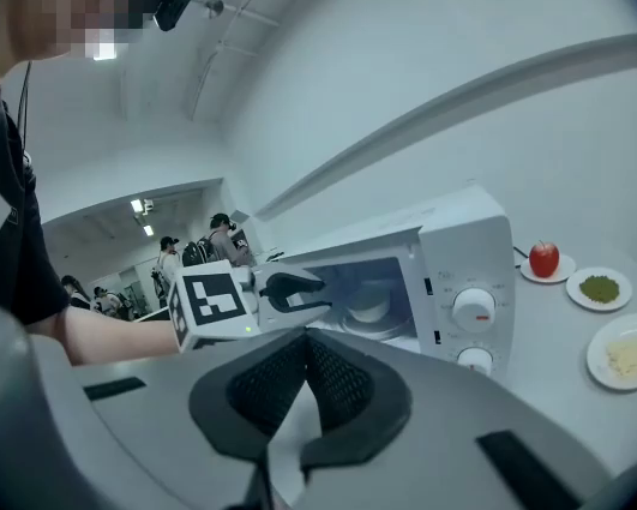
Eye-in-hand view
does the white dish at [371, 307] exceed 80 centimetres in distance from the camera
Answer yes or no.
no
does the point at [214, 202] exceed 700 centimetres in distance from the camera
Answer yes or no.
no
does the point at [271, 205] exceed 150 centimetres in distance from the camera
Answer yes or no.
yes
does the point at [146, 226] exceed 660 centimetres in distance from the camera
Answer yes or no.
no
does the point at [250, 207] exceed 400 centimetres in distance from the camera
Answer yes or no.
no
does the point at [269, 238] exceed 400 centimetres in distance from the camera
Answer yes or no.
no
